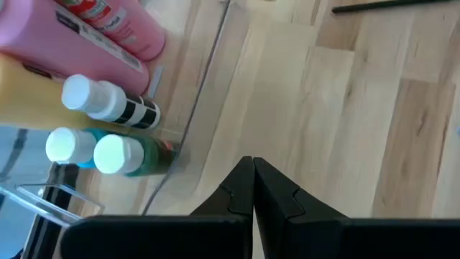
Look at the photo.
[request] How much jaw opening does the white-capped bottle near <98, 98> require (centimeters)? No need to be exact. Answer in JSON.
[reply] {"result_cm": 3}
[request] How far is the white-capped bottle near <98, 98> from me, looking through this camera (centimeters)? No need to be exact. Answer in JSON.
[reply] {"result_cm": 18}
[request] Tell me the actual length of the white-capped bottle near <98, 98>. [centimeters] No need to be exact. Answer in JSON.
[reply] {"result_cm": 10}
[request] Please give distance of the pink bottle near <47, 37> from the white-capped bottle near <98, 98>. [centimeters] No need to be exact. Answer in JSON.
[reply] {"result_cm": 5}
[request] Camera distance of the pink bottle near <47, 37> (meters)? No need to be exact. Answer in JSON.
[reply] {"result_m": 0.16}
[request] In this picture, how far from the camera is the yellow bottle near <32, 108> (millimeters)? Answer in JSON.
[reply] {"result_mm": 165}
